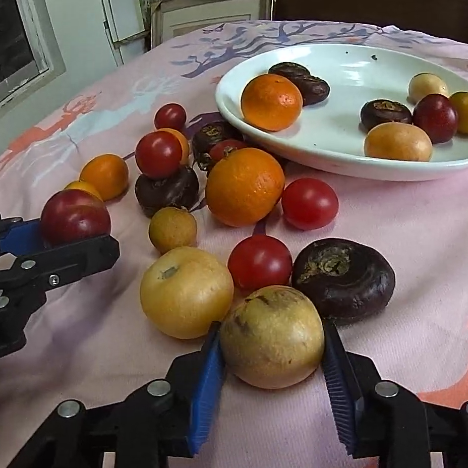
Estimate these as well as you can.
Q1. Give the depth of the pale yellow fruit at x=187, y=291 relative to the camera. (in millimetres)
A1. Roughly 119 millimetres from the viewpoint.

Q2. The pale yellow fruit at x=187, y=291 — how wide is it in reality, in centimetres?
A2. The pale yellow fruit at x=187, y=291: about 4 centimetres.

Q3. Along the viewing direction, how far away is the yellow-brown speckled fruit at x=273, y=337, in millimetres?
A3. It's roughly 100 millimetres from the lens.

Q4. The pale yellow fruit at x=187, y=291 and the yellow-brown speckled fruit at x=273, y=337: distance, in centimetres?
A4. About 4 centimetres, straight-line.

